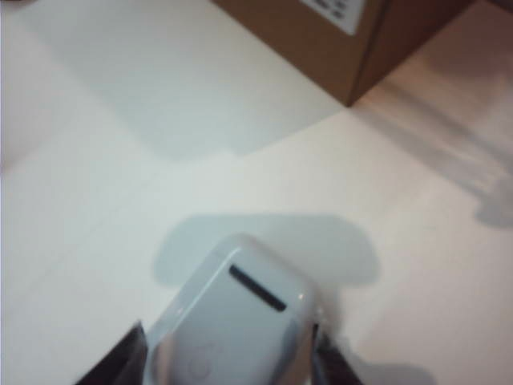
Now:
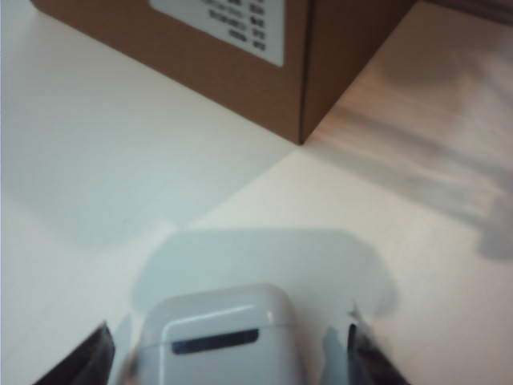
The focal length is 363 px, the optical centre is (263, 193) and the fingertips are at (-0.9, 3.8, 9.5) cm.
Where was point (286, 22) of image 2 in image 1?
[365, 0]
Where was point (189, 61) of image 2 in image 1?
[270, 17]
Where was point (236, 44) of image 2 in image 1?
[316, 9]
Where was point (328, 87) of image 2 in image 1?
[383, 61]
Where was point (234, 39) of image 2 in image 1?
[316, 5]
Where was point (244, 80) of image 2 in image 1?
[315, 41]
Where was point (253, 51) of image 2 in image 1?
[330, 18]
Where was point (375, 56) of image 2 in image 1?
[427, 44]
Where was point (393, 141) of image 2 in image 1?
[427, 118]
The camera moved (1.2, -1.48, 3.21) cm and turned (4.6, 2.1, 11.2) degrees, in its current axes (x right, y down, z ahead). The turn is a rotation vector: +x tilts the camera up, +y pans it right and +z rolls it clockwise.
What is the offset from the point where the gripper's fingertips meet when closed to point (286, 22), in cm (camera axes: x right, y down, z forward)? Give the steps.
In image 1: (365, 0)
Lens distortion: small
With the camera's turn undone = (365, 0) rotated by (-4.6, -2.1, -11.2) degrees = (312, 23)
Disparity in x = 312 - 286 = 26 px
Pixels from centre = 312 - 263 = 49 px
Depth = (focal length * move right - pixels from centre * move ahead) / disparity = (363 * 1.2 - 49 * 3.21) / 26 = (435.6 - 157.29) / 26 = 278.31 / 26 = 10.7 cm
Right of the camera = (x - centre x) * depth / focal length = (286 - 263) * 10.7 / 363 = 0.7 cm
Down from the camera = (y - centre y) * depth / focal length = (22 - 193) * 10.7 / 363 = -5.0 cm
From the fingertips = (right, down, depth) - fingertips = (0.7, -5.0, 10.7) - (-0.9, 3.8, 9.5) = (1.6, -8.8, 1.2) cm
Between the fingers? no
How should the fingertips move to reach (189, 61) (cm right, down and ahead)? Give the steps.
In image 1: (270, 17)
Lens distortion: small
With the camera's turn undone = (270, 17) rotated by (-4.6, -2.1, -11.2) degrees = (226, 54)
Disparity in x = 226 - 189 = 37 px
Pixels from centre = 226 - 263 = -37 px
Depth = (focal length * move right - pixels from centre * move ahead) / disparity = (363 * 1.2 - (-37) * 3.21) / 37 = (435.6 - (-118.77)) / 37 = 554.37 / 37 = 15.0 cm
Right of the camera = (x - centre x) * depth / focal length = (189 - 263) * 15.0 / 363 = -3.1 cm
Down from the camera = (y - centre y) * depth / focal length = (61 - 193) * 15.0 / 363 = -5.5 cm
From the fingertips = (right, down, depth) - fingertips = (-3.1, -5.5, 15.0) - (-0.9, 3.8, 9.5) = (-2.2, -9.3, 5.5) cm
Between the fingers? no
